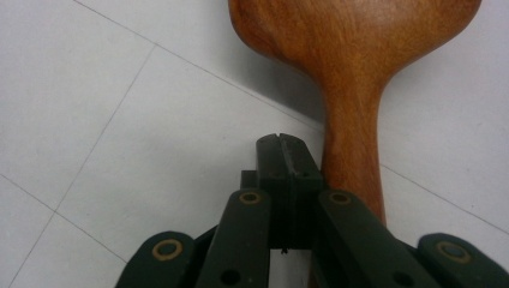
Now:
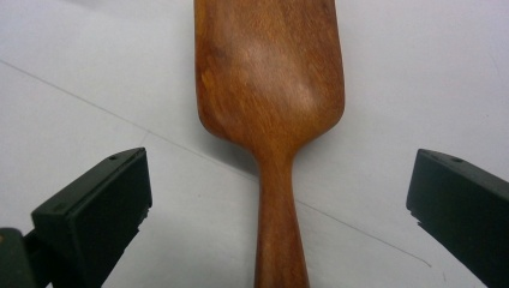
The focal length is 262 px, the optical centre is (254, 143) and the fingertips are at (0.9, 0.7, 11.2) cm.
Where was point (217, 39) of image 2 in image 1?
out of view
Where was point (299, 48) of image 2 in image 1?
out of view
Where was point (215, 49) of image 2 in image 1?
out of view
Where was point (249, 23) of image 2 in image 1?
out of view
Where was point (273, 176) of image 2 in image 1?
[351, 116]
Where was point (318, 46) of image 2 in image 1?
out of view
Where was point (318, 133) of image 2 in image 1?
[432, 47]
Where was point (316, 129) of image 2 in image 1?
[431, 37]
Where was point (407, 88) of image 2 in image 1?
out of view
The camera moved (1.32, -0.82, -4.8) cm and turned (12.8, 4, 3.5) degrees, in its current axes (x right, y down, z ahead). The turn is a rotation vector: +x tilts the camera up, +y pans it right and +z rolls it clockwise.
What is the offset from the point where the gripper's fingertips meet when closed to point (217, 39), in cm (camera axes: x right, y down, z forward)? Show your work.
Same point in image 1: out of view, so can't triangulate
Depth by eye ≈ 14.3 cm
Right of the camera = (x - centre x) * depth / focal length = (217 - 254) * 14.3 / 262 = -2.0 cm
Down from the camera = (y - centre y) * depth / focal length = (39 - 143) * 14.3 / 262 = -5.7 cm
From the fingertips = (right, down, depth) - fingertips = (-2.0, -5.7, 14.3) - (0.9, 0.7, 11.2) = (-2.9, -6.4, 3.1) cm
Would the fingertips close on that exact spot? no
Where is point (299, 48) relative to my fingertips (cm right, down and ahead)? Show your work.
Same point in image 1: out of view, so can't triangulate
Depth by eye ≈ 13.9 cm
Right of the camera = (x - centre x) * depth / focal length = (299 - 254) * 13.9 / 262 = 2.4 cm
Down from the camera = (y - centre y) * depth / focal length = (48 - 143) * 13.9 / 262 = -5.0 cm
From the fingertips = (right, down, depth) - fingertips = (2.4, -5.0, 13.9) - (0.9, 0.7, 11.2) = (1.5, -5.7, 2.7) cm
Would the fingertips close on that exact spot? no
